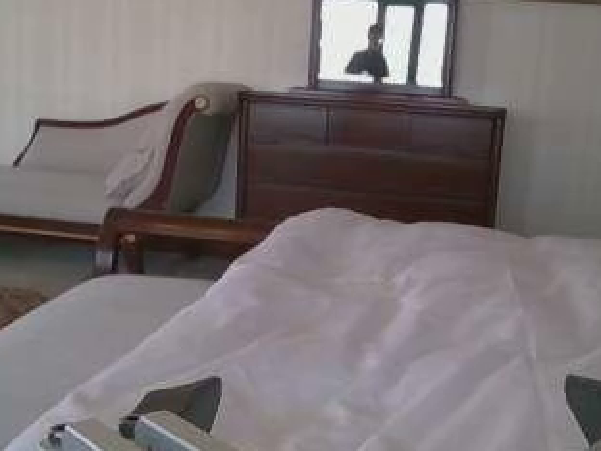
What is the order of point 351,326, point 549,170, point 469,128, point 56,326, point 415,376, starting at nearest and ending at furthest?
point 415,376 < point 351,326 < point 56,326 < point 469,128 < point 549,170

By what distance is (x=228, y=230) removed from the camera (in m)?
1.873

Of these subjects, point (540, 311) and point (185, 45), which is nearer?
point (540, 311)

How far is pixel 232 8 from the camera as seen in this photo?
3.689 meters

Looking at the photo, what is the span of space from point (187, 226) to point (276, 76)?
1956 millimetres

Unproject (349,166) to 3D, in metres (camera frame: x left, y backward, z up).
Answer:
(-0.214, -3.263, 0.253)

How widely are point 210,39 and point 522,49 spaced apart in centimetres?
149.6

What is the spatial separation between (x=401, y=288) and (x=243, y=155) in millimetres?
2181

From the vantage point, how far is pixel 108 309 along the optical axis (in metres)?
1.606

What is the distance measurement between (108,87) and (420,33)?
1568 millimetres

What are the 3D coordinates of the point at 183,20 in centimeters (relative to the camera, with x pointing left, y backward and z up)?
(56.3, -374.0, 100.0)

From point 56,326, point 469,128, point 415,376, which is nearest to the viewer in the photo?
point 415,376

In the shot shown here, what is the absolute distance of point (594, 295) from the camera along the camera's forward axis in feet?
4.025

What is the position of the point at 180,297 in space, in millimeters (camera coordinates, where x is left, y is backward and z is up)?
(263, -1705, -159)

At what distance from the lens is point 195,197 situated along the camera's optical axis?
3439mm

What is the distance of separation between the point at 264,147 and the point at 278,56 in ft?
1.986

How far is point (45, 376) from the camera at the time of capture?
1247 millimetres

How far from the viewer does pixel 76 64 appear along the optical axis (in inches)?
152.39

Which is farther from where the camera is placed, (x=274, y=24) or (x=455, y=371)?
(x=274, y=24)

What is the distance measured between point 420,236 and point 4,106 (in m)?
3.022

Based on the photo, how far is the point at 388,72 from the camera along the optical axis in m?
3.593

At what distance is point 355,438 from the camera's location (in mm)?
728

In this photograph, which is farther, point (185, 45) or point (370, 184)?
point (185, 45)
